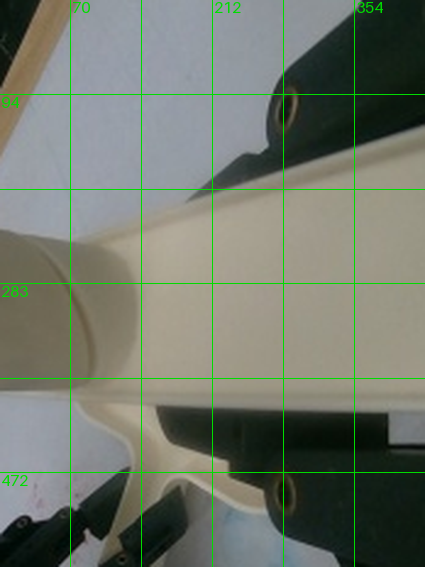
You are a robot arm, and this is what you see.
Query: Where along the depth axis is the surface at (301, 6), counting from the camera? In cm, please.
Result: 27.6 centimeters.
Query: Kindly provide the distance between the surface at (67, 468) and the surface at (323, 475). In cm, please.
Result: 32.7 centimeters.
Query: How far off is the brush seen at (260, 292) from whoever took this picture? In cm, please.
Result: 7.9 centimeters.
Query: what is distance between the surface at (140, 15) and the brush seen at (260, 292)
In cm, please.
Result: 33.6 centimeters.
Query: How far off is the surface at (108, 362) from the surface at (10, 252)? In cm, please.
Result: 2.7 centimeters.
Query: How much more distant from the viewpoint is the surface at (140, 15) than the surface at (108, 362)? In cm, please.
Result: 26.6 centimeters.
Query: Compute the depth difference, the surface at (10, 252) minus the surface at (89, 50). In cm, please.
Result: -31.4 centimeters.
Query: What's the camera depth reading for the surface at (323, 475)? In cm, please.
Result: 6.3 centimeters.
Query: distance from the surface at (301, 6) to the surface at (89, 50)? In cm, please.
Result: 18.5 centimeters.
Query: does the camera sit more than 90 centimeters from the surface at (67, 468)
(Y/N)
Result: N.
